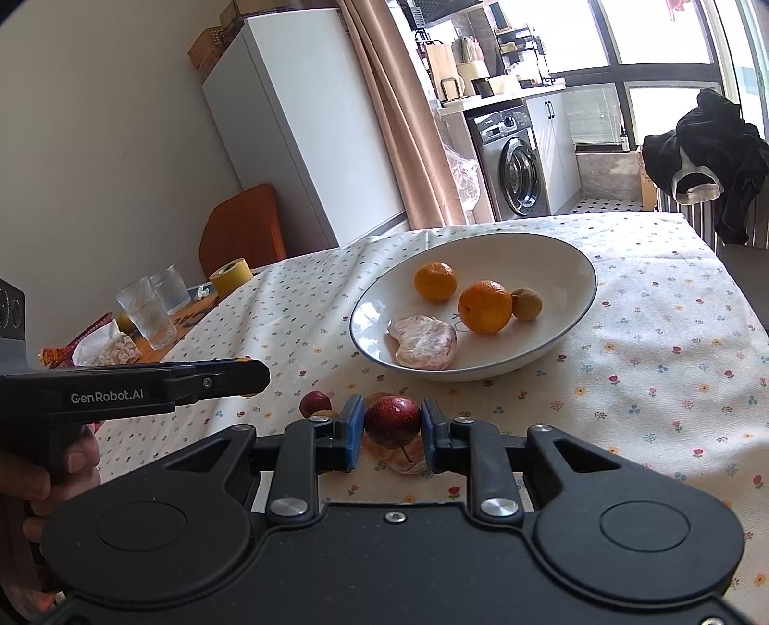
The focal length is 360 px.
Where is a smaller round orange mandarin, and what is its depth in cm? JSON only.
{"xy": [435, 281], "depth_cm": 33.1}
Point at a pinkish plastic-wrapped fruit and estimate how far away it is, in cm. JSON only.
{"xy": [426, 343], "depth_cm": 25.4}
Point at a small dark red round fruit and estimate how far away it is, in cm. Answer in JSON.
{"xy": [315, 404], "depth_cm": 26.0}
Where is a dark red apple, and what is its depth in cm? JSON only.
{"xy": [392, 421], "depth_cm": 12.0}
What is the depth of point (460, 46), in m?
2.02
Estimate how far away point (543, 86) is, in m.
1.96
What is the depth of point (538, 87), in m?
1.81
